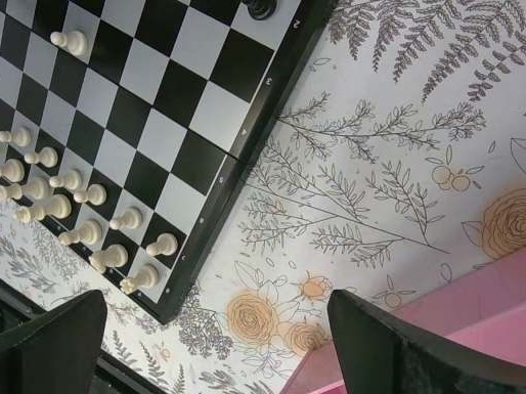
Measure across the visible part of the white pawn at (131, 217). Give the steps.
True size ≈ 2.3 cm
Edges: (111, 219), (142, 217)
Apparent size = √((142 − 111)² + (219 − 217)²) = 31 px
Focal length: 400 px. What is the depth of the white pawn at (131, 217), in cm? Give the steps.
Depth = focal length × true size ÷ apparent size = 400 × 2.3 ÷ 31 = 29.7 cm
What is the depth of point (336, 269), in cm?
25.2
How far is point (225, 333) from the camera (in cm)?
30.5
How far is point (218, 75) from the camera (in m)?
0.24
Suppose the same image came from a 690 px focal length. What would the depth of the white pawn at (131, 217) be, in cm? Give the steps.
Depth = focal length × true size ÷ apparent size = 690 × 2.3 ÷ 31 = 51.2 cm
